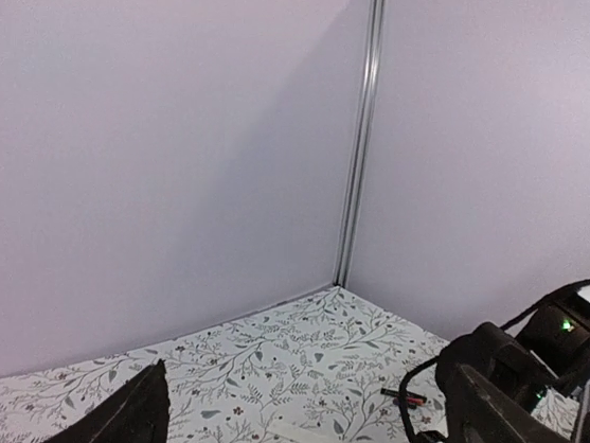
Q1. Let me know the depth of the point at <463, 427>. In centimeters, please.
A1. 8.0 centimeters

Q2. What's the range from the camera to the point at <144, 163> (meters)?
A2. 0.568 meters

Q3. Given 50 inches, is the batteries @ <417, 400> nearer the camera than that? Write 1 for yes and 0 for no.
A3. 1

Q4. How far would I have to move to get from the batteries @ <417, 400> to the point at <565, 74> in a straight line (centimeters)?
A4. 69.8 centimeters

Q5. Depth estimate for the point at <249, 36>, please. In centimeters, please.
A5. 62.7 centimeters

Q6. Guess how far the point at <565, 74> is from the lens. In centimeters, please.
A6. 54.7 centimeters

